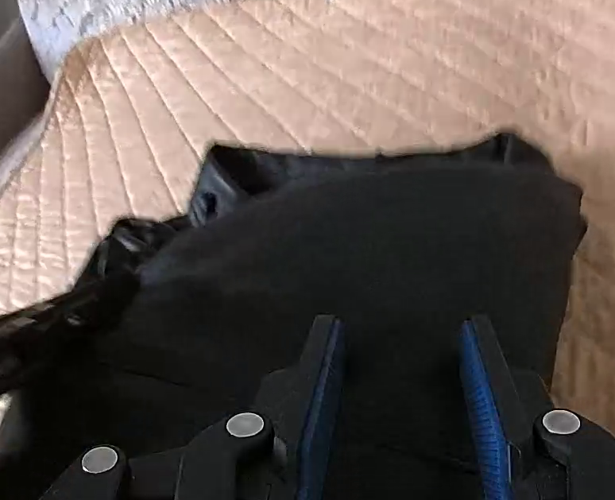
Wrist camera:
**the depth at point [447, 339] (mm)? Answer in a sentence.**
From the lens, point [447, 339] is about 128 mm away.

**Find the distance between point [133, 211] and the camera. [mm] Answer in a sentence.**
By my estimate, point [133, 211] is 360 mm from the camera.

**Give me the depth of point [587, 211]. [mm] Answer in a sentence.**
The camera sees point [587, 211] at a depth of 218 mm.

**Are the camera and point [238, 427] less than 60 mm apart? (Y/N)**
N

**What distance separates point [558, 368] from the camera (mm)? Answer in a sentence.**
Point [558, 368] is at a depth of 178 mm.

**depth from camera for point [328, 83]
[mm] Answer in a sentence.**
The distance between the lens and point [328, 83] is 363 mm.

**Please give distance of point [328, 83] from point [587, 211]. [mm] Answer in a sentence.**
A straight line from point [328, 83] to point [587, 211] would be 221 mm long.

